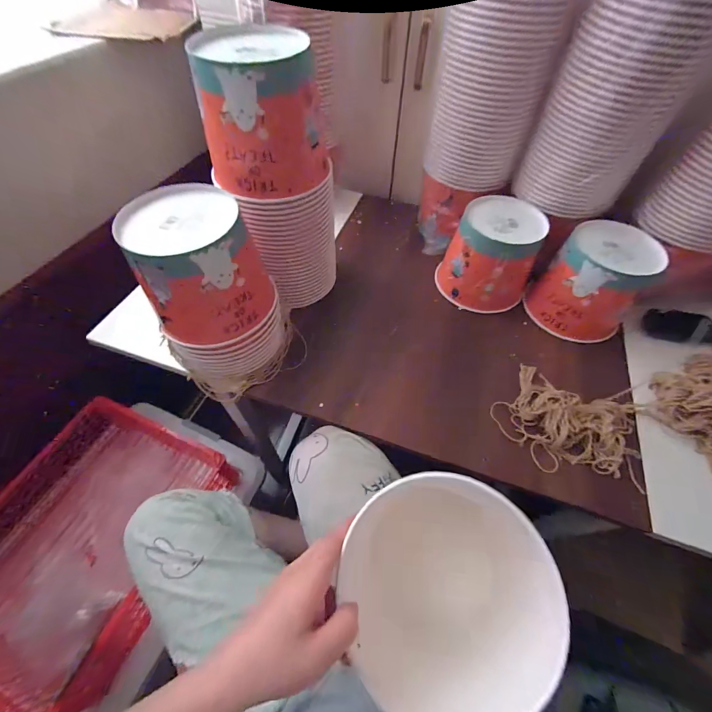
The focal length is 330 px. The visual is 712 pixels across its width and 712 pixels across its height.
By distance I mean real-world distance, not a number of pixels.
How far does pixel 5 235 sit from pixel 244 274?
0.717 meters

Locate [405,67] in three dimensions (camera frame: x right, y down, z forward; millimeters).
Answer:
(94, -552, 629)

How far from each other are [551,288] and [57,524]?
1.074m

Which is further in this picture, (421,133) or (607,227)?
(421,133)

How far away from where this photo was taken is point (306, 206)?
472 mm

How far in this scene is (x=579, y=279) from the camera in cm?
51.0

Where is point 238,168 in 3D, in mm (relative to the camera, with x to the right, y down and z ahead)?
(-145, -232, 407)

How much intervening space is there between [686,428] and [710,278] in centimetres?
28.1

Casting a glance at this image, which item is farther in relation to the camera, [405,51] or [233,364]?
[405,51]

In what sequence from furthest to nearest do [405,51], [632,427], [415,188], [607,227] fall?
[415,188]
[405,51]
[607,227]
[632,427]

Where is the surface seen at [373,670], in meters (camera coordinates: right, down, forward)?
(0.015, 0.266, 0.278)

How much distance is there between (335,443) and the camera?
434mm

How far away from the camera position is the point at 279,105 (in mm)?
371

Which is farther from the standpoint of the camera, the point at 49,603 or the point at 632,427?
the point at 49,603

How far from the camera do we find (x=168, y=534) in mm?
491

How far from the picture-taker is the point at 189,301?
0.388m

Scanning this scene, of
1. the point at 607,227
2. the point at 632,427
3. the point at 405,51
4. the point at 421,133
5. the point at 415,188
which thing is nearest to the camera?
the point at 632,427

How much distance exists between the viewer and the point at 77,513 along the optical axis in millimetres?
727

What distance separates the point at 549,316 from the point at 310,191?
1.476ft

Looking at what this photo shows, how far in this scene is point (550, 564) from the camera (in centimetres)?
24.1

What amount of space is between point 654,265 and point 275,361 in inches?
23.15

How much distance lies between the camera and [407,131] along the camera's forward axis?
71.1cm

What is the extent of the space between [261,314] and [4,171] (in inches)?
29.02
